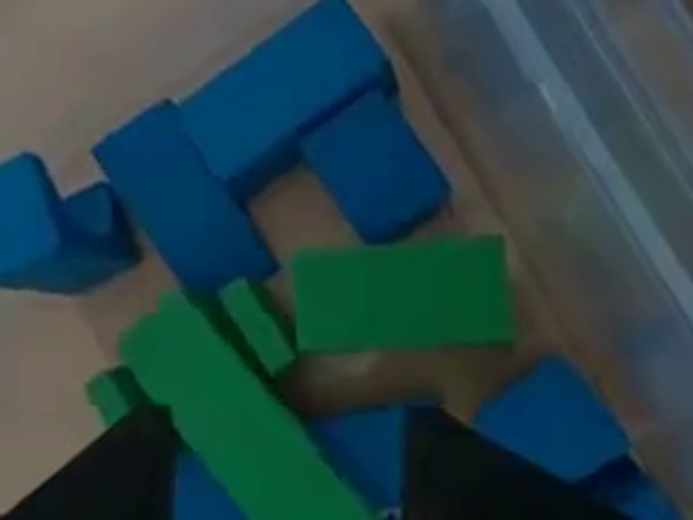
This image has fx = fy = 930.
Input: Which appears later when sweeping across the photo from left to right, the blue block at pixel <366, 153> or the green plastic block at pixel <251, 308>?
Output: the blue block
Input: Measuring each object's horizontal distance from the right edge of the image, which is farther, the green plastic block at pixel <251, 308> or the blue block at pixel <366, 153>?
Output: the green plastic block
